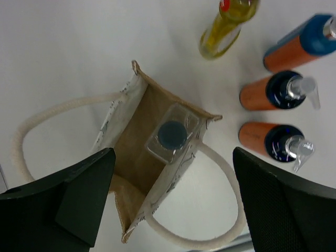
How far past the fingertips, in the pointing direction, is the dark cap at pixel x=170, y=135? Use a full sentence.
The fingertips would draw even with the dark cap at pixel x=170, y=135 after a forward move of 0.067 m.

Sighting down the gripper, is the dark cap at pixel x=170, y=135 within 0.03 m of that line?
Nope

